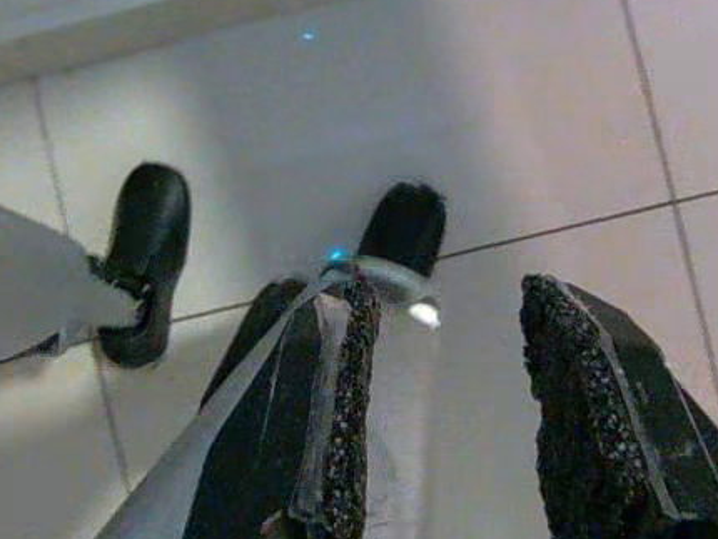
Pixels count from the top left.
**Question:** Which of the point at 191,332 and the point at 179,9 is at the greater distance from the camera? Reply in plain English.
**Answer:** Between the point at 191,332 and the point at 179,9, the greater distance from the camera belongs to the point at 191,332.

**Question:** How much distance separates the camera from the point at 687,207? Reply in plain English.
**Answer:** The distance from the camera to the point at 687,207 is 0.610 m.

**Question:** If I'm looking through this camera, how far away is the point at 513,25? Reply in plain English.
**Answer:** The estimated depth of the point at 513,25 from the camera is 0.613 m.

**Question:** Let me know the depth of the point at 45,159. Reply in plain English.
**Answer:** The depth of the point at 45,159 is 0.654 m.

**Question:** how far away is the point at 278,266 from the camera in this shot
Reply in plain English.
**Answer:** The point at 278,266 is at a depth of 0.639 m.

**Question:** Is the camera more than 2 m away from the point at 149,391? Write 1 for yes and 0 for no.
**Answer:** 0

